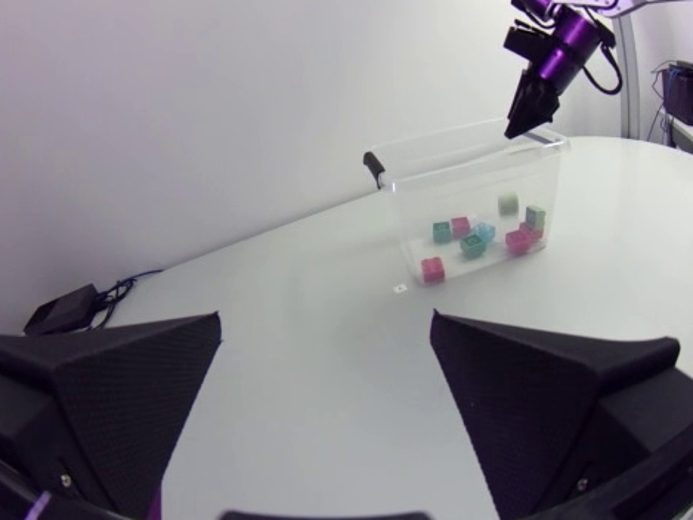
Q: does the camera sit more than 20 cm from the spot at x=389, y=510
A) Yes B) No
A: A
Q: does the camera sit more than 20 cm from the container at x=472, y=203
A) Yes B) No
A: A
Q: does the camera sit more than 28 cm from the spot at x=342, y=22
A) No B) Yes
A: B
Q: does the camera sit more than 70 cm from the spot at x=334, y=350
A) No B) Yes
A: A
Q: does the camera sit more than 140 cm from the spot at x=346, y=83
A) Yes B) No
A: B
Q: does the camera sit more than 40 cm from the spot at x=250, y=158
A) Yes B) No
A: A
